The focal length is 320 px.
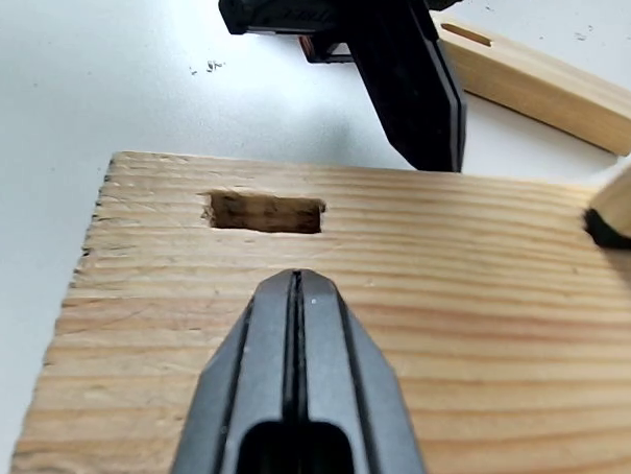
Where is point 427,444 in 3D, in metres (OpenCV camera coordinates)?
(0.027, 0.049, 0.073)

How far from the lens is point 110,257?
90mm

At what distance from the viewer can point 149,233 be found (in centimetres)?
9.6

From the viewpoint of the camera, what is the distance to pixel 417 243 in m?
0.11

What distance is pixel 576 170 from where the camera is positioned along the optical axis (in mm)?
175

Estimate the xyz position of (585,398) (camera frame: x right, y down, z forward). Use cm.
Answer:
(7.5, 4.5, 8.7)

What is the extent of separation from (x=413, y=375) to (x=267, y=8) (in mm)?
131

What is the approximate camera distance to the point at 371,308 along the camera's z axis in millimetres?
94

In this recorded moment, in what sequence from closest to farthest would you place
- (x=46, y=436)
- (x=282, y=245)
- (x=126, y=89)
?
(x=46, y=436) < (x=282, y=245) < (x=126, y=89)

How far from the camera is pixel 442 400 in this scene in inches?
3.17

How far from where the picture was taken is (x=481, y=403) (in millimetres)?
81

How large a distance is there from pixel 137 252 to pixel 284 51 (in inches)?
6.11

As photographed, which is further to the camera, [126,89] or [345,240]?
[126,89]

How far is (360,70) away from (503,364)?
0.392 feet

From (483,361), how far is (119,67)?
0.20 m

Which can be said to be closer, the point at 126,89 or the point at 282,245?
the point at 282,245

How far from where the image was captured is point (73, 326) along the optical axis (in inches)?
3.07

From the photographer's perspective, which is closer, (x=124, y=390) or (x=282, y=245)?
(x=124, y=390)

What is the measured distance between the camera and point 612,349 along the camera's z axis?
0.316 feet

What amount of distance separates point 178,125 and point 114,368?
0.372 feet

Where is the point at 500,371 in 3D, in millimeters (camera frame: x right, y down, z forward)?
(52, 37, 88)

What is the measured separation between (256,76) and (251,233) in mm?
116

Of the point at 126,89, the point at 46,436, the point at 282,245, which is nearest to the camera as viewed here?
the point at 46,436
